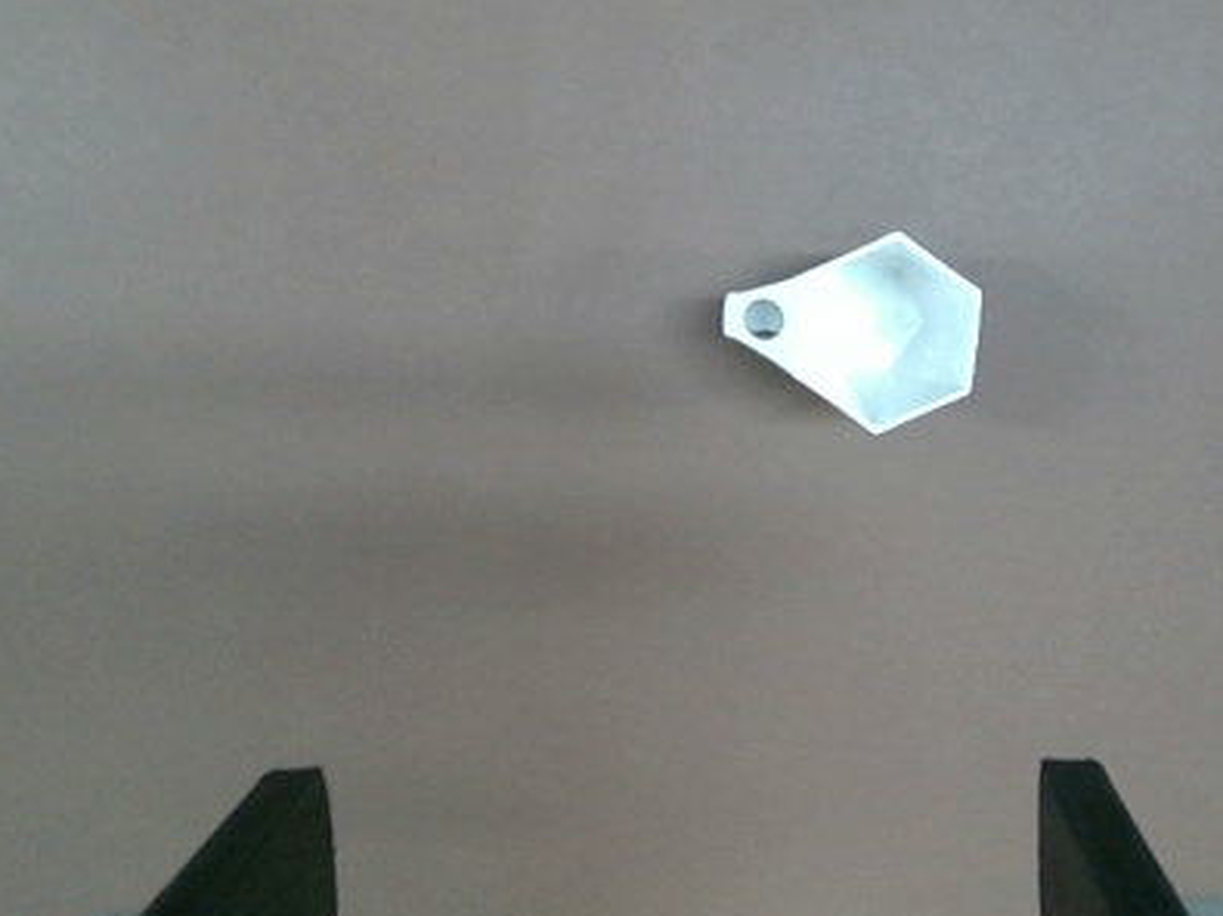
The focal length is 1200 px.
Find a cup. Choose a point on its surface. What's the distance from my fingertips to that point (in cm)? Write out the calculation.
Where the fingertips would meet: pixel (687, 784), depth ≈ 16.4 cm
Cup: pixel (874, 329), depth ≈ 57.8 cm
Forward = object depth − fingertip depth = 57.8 − 16.4 = 41.4 cm
Right of the fingertips ≈ 6.3 cm
Down from the fingertips ≈ -6.9 cm
Distance = √(forward² + right² + down²) = √(41.4² + 6.3² + (-6.9)²) = 42.4 cm
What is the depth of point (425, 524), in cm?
62.1
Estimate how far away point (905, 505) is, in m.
0.619
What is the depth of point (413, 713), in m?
0.631
